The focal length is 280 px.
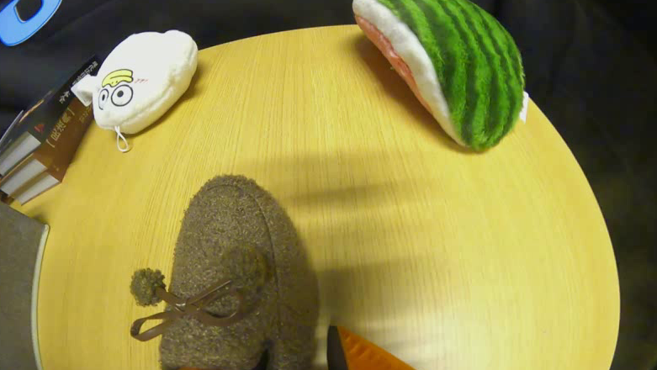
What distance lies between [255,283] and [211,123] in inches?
9.60

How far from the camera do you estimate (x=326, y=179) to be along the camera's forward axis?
232mm

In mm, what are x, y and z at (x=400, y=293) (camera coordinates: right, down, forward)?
(51, 82, 170)

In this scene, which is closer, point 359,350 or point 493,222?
point 359,350

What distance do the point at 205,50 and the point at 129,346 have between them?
1.844 feet

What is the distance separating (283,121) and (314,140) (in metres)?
0.047

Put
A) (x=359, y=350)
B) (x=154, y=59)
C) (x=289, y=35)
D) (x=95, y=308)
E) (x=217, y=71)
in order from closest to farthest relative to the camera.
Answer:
1. (x=359, y=350)
2. (x=95, y=308)
3. (x=154, y=59)
4. (x=217, y=71)
5. (x=289, y=35)

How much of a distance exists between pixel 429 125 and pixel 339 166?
4.46 inches

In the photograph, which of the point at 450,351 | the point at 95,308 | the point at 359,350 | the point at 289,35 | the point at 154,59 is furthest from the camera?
the point at 289,35

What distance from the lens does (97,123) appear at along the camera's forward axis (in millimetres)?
265

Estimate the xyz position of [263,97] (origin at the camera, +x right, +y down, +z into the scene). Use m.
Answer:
(-0.075, -0.123, 0.314)

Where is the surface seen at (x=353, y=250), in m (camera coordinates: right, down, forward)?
(0.019, 0.053, 0.192)

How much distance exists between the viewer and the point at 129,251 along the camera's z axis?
200 mm

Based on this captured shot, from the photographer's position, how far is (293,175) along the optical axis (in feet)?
0.775

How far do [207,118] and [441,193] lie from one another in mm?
270

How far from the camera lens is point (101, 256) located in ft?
0.649

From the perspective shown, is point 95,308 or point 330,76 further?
point 330,76

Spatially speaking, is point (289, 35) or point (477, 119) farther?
point (289, 35)

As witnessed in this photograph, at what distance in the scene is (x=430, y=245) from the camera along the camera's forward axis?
0.626ft

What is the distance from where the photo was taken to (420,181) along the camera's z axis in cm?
22.6

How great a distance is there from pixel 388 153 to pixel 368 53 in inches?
9.48

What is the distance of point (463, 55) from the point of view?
0.171 meters

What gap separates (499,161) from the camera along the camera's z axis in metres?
0.240
